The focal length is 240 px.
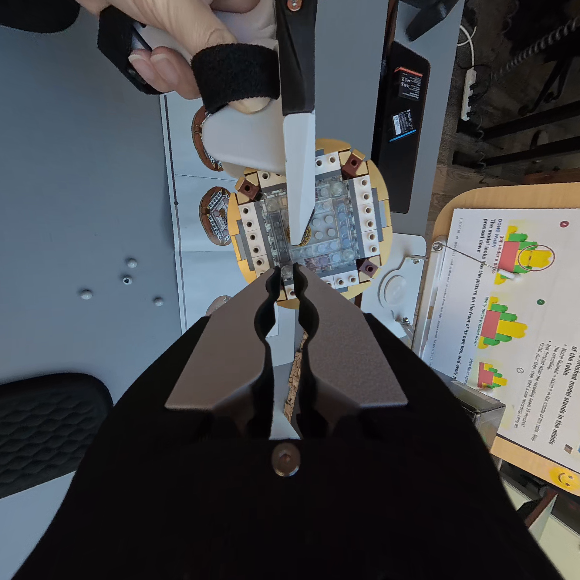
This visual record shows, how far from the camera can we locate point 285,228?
0.150m

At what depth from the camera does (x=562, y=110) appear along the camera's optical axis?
4.182ft

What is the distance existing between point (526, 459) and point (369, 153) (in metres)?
0.477

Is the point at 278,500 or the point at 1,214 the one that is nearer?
the point at 278,500

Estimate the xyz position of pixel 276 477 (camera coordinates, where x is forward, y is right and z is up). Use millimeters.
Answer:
(48, -3, -37)

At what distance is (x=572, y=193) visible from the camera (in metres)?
0.255

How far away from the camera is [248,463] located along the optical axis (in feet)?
0.163

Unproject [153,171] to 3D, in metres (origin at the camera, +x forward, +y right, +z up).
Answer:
(0.279, -0.155, 0.135)

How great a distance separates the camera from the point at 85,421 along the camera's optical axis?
0.288 meters

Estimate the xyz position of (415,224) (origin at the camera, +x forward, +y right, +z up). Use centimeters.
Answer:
(50.0, 25.9, 13.5)

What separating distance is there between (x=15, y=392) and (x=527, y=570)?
0.391 meters

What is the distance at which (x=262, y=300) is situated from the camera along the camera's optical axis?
0.340 ft

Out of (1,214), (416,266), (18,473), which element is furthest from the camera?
(416,266)

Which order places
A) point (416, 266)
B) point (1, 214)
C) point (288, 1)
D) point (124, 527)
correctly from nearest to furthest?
point (124, 527), point (288, 1), point (1, 214), point (416, 266)

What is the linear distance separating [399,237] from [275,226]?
1.335 ft

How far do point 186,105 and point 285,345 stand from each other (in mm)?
353

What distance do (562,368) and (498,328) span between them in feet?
0.218

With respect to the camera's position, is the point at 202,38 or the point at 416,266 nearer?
the point at 202,38

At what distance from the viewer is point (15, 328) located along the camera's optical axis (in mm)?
255

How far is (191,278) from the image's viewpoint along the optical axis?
1.059ft

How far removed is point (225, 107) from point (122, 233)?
8.76 inches

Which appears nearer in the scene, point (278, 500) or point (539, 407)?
point (278, 500)

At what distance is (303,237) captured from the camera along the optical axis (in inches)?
5.90
